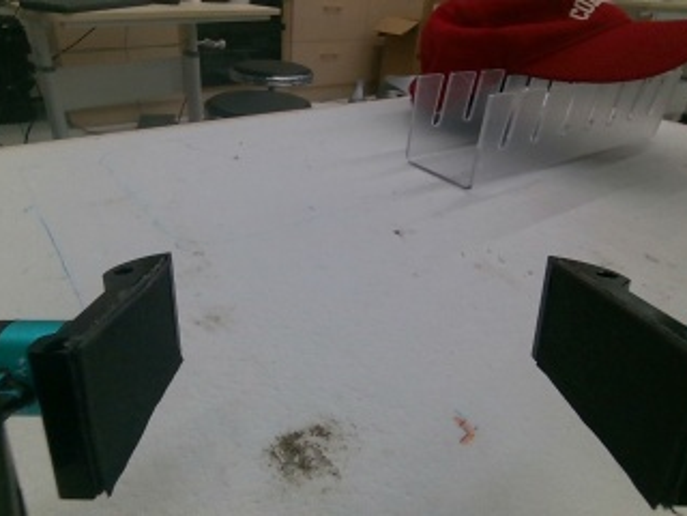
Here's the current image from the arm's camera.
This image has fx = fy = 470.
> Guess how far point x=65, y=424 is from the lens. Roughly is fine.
Approx. 0.06 m.
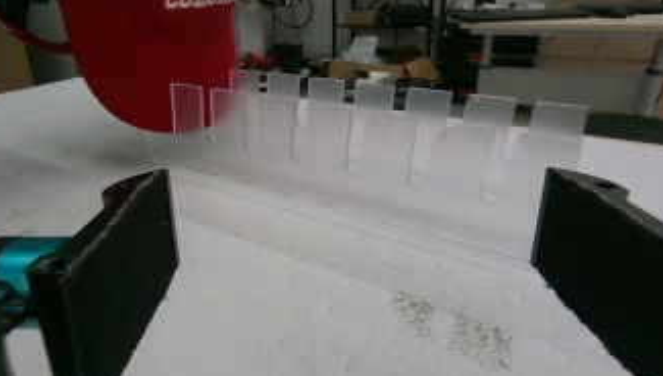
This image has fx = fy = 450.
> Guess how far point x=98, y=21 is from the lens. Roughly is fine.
Approx. 0.28 m.
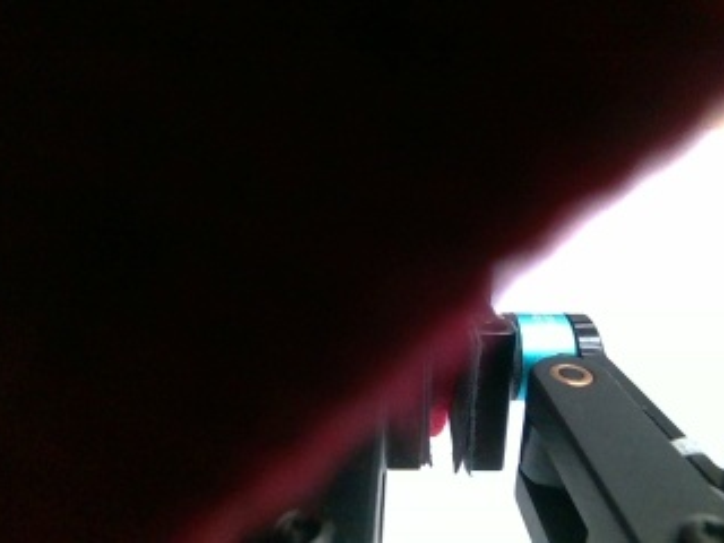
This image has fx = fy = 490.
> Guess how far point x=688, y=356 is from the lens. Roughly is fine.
Approx. 0.27 m.
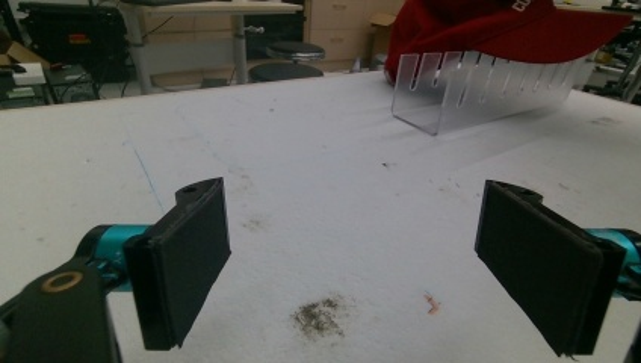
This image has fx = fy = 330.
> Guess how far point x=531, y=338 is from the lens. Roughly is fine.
Approx. 0.15 m.
